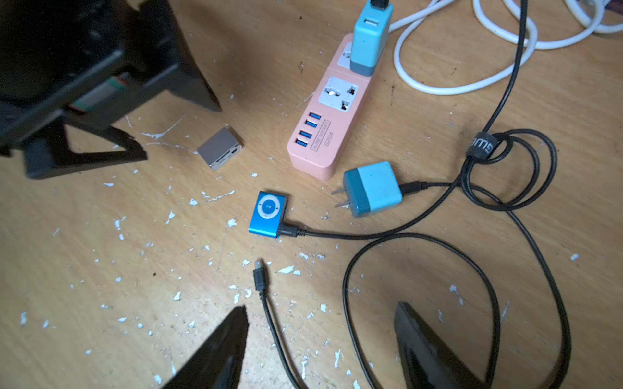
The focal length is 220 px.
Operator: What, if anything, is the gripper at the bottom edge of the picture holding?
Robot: Nothing
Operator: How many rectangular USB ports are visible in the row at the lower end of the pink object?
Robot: There are four USB ports in the row.
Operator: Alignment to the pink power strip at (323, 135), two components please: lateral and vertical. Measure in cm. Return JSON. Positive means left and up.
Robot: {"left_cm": -0.7, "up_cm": 4.0}
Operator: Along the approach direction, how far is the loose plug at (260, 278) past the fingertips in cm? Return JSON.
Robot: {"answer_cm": 8.2}
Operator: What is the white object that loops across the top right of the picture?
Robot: It is a white cable.
